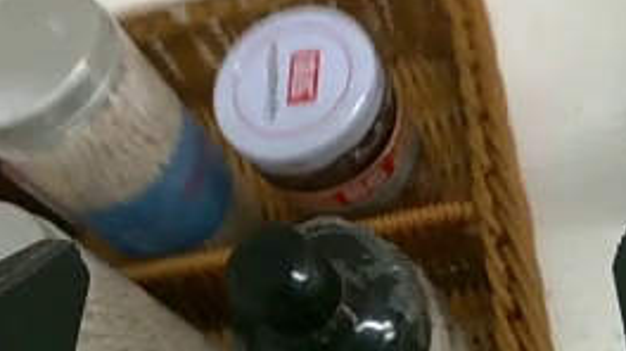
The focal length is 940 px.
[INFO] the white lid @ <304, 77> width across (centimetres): 6.1
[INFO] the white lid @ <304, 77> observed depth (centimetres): 32.8
